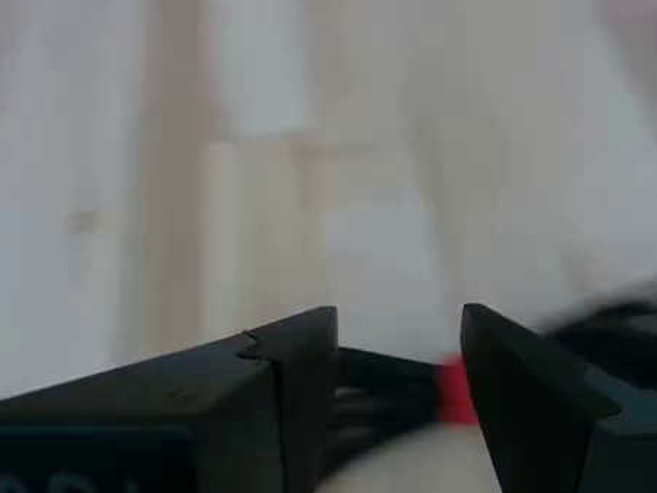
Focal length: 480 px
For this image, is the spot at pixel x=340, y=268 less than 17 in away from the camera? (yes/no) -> yes
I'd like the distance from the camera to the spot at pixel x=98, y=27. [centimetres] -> It's 25.2 cm away.
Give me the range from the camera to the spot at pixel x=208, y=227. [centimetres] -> 19.5 cm from the camera.
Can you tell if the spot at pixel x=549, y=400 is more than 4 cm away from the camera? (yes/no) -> yes
